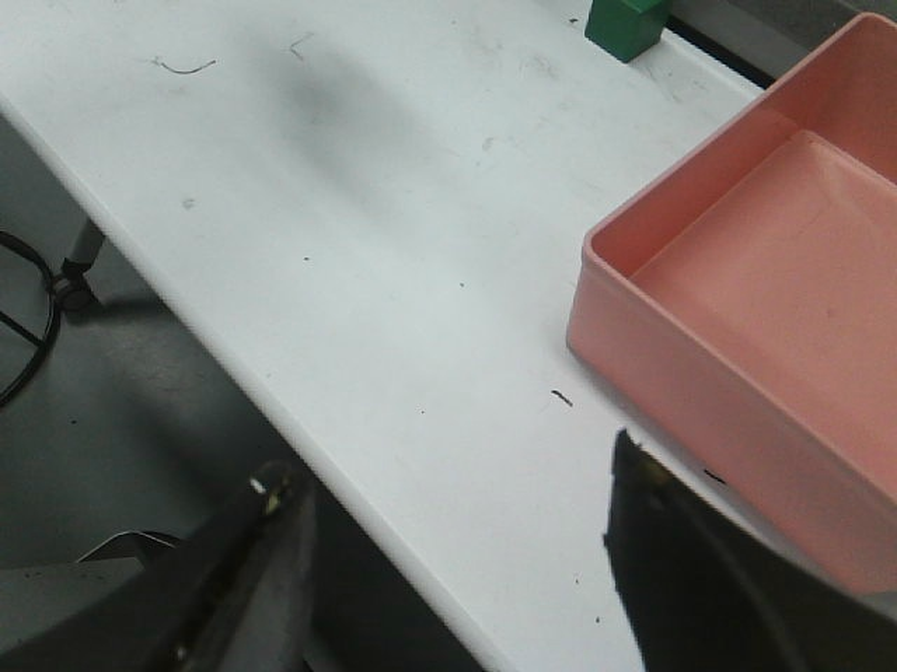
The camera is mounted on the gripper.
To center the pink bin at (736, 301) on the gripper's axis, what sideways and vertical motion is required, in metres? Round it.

0.19 metres to the right; 0.08 metres down

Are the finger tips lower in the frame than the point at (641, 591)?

no

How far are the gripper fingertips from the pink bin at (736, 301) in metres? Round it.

approximately 0.40 metres

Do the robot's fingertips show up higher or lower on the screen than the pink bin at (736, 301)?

lower

